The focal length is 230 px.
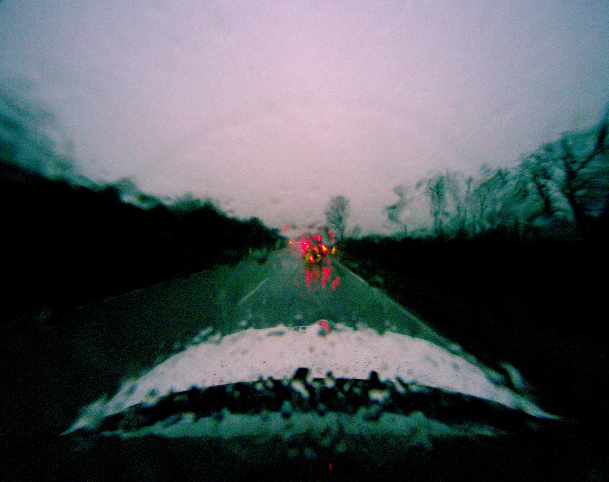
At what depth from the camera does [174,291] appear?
7.41 meters

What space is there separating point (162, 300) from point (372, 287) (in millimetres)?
6208

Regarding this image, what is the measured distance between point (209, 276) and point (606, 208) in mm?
48063

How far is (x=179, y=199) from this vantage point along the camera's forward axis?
2423 centimetres

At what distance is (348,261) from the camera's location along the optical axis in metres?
16.1

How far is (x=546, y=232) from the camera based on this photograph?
3337 cm

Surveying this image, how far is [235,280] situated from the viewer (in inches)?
360

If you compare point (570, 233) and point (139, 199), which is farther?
point (570, 233)

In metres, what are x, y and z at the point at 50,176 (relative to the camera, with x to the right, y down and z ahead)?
(-11.28, -2.72, 9.95)

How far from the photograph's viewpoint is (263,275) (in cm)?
1021

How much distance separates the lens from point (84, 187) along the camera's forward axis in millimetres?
11128

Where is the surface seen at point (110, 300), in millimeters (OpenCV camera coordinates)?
(-5574, 1680, 6392)

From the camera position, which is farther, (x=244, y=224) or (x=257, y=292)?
(x=244, y=224)

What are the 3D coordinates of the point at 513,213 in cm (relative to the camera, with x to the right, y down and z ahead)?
(3710, -465, 4119)

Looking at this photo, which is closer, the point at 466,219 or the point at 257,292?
the point at 257,292

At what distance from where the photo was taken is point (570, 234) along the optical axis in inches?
1374

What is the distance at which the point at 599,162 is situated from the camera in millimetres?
26717

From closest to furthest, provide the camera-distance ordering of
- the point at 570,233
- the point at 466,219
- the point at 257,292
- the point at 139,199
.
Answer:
the point at 257,292 → the point at 139,199 → the point at 570,233 → the point at 466,219

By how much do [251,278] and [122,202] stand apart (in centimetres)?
1200

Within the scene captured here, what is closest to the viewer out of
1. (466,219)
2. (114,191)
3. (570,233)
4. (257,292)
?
(257,292)

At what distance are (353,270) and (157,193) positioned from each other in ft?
55.8

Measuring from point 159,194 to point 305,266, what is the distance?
13.3 m

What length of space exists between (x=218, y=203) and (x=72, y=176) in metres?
14.2
